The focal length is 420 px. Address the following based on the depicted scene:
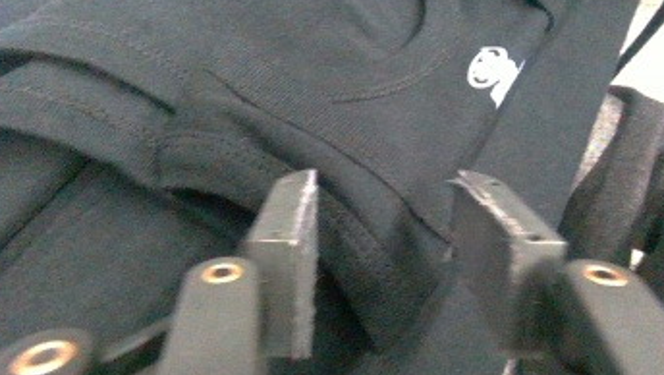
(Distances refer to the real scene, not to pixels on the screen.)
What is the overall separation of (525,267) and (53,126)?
11.8cm

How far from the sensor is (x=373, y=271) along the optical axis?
0.107m

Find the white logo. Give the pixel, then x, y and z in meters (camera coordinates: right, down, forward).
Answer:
[493,70], at (0.062, -0.045, 0.158)

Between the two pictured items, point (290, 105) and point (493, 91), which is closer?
point (290, 105)

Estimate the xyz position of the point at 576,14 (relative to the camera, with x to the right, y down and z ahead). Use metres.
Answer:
(0.123, -0.087, 0.203)

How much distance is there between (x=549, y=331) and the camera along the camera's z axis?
0.232 feet

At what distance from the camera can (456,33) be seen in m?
0.168

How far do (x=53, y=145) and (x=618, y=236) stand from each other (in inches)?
10.87

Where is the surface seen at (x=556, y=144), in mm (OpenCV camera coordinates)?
(93, -18, 168)

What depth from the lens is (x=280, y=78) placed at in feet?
0.422

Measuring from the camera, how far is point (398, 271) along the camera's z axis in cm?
10.8

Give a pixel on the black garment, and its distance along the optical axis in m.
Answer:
(230,62), 0.127 m

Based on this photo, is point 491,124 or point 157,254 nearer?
point 157,254

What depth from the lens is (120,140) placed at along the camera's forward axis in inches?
4.73

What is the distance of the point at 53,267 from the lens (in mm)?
121

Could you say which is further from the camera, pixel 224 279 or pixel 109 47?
pixel 109 47

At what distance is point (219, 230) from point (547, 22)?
0.533 ft

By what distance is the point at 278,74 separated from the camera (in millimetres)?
129

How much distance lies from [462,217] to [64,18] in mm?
123
